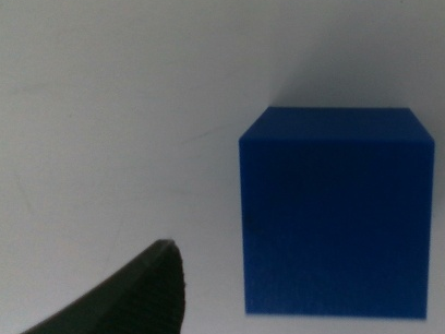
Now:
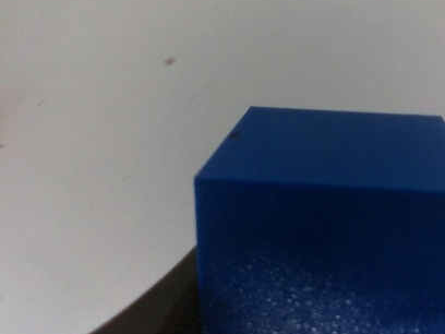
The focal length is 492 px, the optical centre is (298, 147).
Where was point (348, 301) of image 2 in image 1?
moved
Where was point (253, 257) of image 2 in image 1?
moved
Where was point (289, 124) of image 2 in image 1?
moved
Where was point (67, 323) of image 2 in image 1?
out of view
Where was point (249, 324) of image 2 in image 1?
moved
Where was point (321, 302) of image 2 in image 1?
moved
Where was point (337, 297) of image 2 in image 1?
moved
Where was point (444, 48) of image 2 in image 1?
out of view
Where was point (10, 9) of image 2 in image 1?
out of view
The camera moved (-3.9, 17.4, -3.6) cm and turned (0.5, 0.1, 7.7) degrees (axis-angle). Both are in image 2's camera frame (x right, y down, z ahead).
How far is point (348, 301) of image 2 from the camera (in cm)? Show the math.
In image 1: it moved, so can't triangulate
Depth by eye ≈ 8.4 cm
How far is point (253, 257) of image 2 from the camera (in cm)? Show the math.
In image 1: it moved, so can't triangulate
Depth by eye ≈ 8.4 cm
